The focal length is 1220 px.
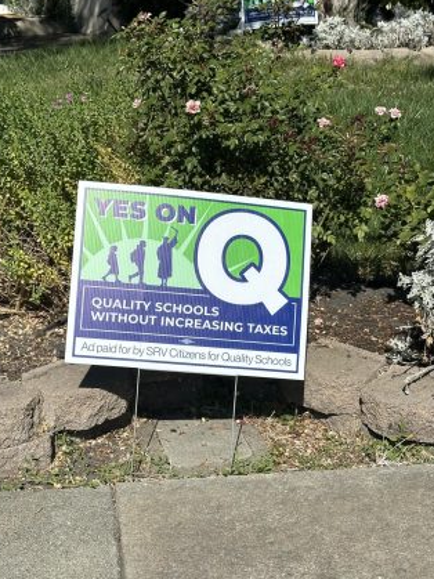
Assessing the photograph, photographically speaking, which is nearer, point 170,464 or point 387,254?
point 170,464

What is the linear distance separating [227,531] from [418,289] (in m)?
1.41

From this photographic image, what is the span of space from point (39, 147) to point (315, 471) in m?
2.02

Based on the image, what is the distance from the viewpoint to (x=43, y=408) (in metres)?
4.60

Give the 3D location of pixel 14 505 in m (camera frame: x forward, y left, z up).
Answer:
(4.28, 0.72, -0.76)

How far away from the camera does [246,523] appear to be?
162 inches

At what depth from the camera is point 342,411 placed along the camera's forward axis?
191 inches

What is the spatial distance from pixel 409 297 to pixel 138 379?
1155mm

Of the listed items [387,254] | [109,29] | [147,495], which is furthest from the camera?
[109,29]

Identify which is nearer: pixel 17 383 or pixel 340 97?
pixel 17 383

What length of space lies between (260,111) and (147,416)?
1396 millimetres

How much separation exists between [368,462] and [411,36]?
7698mm

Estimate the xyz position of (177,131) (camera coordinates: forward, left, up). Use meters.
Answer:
(5.24, 0.17, 0.68)

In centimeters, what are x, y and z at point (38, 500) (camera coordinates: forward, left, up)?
(431, 64, -75)

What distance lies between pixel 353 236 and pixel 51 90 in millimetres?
3935

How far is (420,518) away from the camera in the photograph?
4.14 meters

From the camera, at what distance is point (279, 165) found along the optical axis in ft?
17.6

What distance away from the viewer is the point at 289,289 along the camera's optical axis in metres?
4.69

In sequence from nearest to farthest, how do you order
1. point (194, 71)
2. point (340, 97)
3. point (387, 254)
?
point (194, 71), point (387, 254), point (340, 97)

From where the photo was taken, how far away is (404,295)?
5840mm

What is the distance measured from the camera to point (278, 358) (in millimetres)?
4656

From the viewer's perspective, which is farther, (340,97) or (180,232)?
(340,97)

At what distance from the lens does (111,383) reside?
4717 mm
